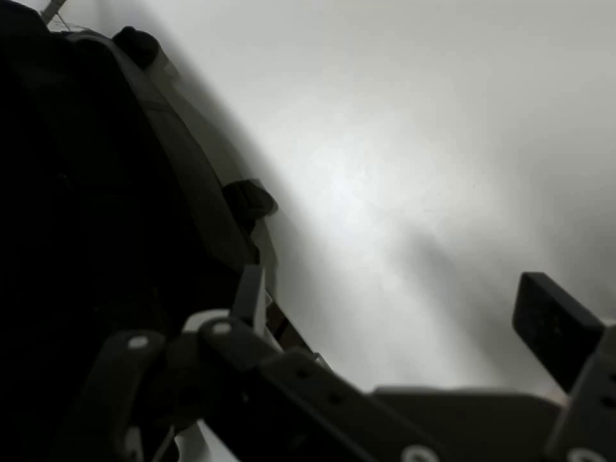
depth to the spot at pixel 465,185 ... 12.4 in
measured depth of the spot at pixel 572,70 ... 11.6 in
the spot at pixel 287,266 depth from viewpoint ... 14.2 in
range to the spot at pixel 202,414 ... 4.6 in
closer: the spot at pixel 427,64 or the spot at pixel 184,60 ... The spot at pixel 427,64
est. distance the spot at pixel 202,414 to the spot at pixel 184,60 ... 13.2 in
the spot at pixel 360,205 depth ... 13.4 in
